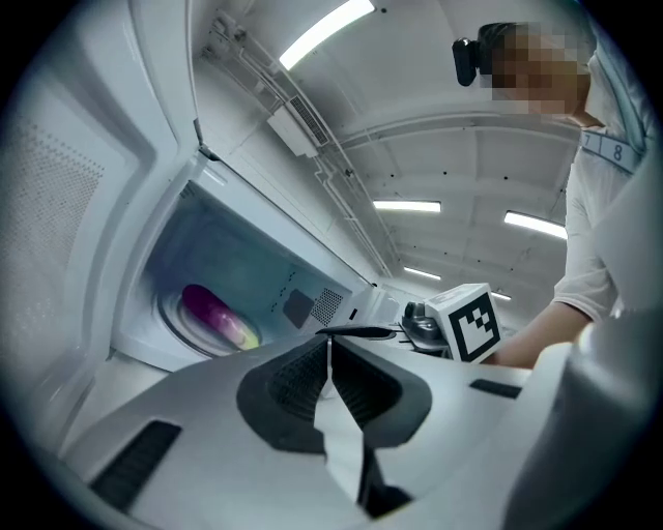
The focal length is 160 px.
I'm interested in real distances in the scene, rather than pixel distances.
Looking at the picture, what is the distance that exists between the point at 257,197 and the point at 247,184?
1.7 cm

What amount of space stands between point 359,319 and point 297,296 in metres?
0.171

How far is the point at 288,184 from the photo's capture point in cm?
278.2

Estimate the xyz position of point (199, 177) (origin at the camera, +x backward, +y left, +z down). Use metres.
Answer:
(-0.107, 0.121, -0.079)

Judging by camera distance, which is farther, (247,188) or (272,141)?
(272,141)

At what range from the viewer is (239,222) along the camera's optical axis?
0.161 metres

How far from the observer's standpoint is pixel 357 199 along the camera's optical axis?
11.875ft

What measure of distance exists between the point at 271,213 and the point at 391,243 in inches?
197.61

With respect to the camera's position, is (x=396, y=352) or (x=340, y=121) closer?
(x=396, y=352)

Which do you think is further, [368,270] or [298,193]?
[368,270]

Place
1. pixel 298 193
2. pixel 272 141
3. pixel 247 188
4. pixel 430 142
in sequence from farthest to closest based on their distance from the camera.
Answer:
pixel 298 193 → pixel 272 141 → pixel 430 142 → pixel 247 188

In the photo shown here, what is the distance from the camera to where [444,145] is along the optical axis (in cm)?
174.8

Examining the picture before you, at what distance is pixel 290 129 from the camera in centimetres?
201.3

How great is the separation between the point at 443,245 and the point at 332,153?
12.287 ft

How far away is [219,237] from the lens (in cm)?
32.2

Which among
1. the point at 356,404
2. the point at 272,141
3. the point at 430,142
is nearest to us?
the point at 356,404

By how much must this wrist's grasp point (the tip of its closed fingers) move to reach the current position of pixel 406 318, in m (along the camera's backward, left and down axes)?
(-0.074, -0.088, 0.017)

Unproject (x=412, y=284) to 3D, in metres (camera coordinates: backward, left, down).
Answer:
(-5.186, -2.889, 0.748)

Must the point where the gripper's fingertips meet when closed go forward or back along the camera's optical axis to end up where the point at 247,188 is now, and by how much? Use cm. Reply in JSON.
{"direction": "forward", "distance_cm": 2.9}

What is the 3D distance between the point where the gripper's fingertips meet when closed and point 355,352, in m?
0.029

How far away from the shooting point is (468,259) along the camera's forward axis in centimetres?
366.3

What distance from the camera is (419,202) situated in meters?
2.199

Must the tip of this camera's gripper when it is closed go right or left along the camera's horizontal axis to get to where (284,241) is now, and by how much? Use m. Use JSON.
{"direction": "left", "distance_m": 0.063}

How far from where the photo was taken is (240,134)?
186.5 centimetres

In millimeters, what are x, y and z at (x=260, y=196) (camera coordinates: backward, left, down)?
(-149, 75, -71)

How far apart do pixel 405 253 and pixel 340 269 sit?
18.420ft

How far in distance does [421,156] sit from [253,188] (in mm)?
3126
